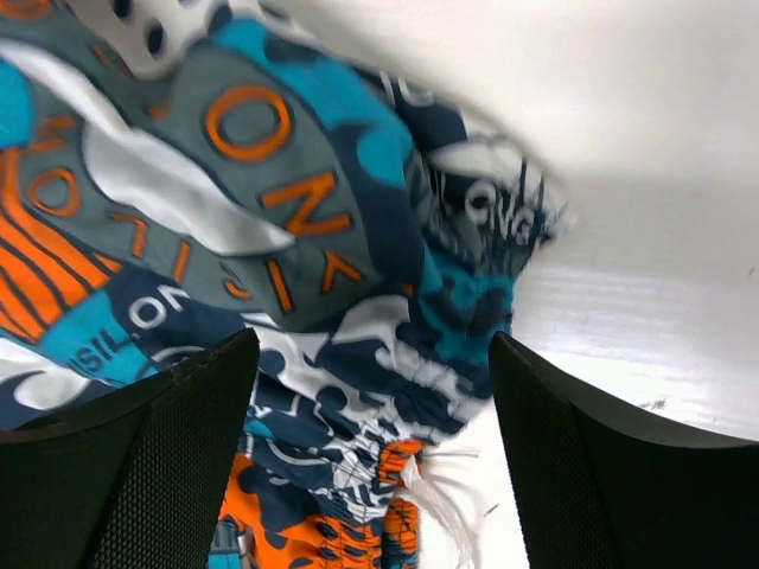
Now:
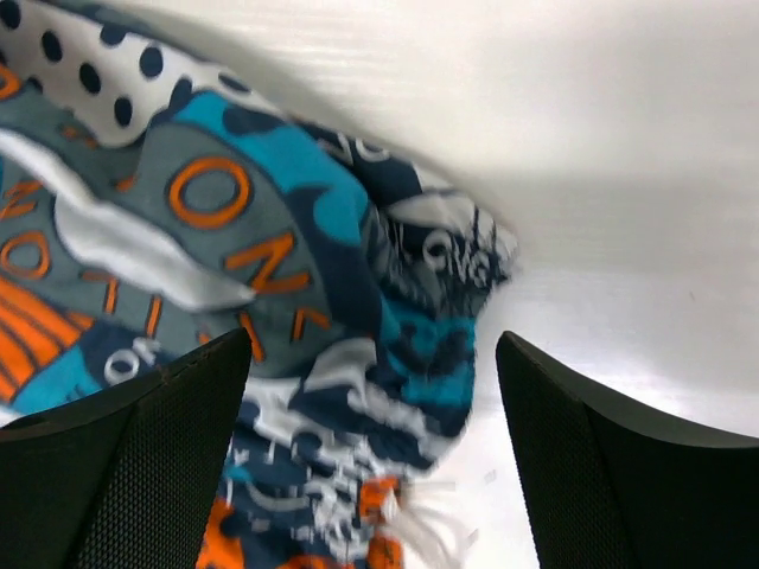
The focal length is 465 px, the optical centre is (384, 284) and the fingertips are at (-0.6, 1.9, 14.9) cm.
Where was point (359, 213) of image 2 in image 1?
[404, 156]
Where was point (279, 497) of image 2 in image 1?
[299, 456]
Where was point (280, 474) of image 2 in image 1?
[301, 433]
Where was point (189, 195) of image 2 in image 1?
[226, 124]
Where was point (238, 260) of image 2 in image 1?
[276, 198]
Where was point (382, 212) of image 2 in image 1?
[424, 159]
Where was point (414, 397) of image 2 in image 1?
[448, 355]
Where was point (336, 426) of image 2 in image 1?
[361, 385]
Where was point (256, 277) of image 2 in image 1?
[293, 219]
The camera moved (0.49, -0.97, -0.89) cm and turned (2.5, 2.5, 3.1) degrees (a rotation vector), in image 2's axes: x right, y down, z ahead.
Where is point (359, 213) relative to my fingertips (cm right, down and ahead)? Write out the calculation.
Match in image 1: (404, 156)
Lens distortion: small
Corrected for the turn = (404, 156) rotated by (-2.5, -2.5, -3.1) degrees = (377, 177)
Shift in y = 177 - 213 = -36 px
Pixels from centre = 177 - 284 = -107 px
Depth = (focal length · move down - pixels from centre · move ahead) / shift = (465 · (-0.97) - (-107) · (-0.89)) / (-36) = (-451.05 - 95.23) / (-36) = -546.28 / (-36) = 15.2 cm
Right of the camera = (x - centre x) · depth / focal length = (359 - 384) · 15.2 / 465 = -0.8 cm
Down from the camera = (y - centre y) · depth / focal length = (213 - 284) · 15.2 / 465 = -2.3 cm
From the fingertips = (right, down, depth) - fingertips = (-0.8, -2.3, 15.2) - (-0.6, 1.9, 14.9) = (-0.2, -4.2, 0.3) cm
If I closed now, would that point be between the fingertips? no
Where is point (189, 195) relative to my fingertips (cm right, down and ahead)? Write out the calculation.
Match in image 1: (226, 124)
Lens distortion: small
Corrected for the turn = (226, 124) rotated by (-2.5, -2.5, -3.1) degrees = (197, 153)
Shift in y = 153 - 195 = -42 px
Pixels from centre = 153 - 284 = -131 px
Depth = (focal length · move down - pixels from centre · move ahead) / shift = (465 · (-0.97) - (-131) · (-0.89)) / (-42) = (-451.05 - 116.59) / (-42) = -567.64 / (-42) = 13.5 cm
Right of the camera = (x - centre x) · depth / focal length = (189 - 384) · 13.5 / 465 = -5.7 cm
Down from the camera = (y - centre y) · depth / focal length = (195 - 284) · 13.5 / 465 = -2.6 cm
From the fingertips = (right, down, depth) - fingertips = (-5.7, -2.6, 13.5) - (-0.6, 1.9, 14.9) = (-5.1, -4.5, -1.4) cm
If I closed now, would that point be between the fingertips? no
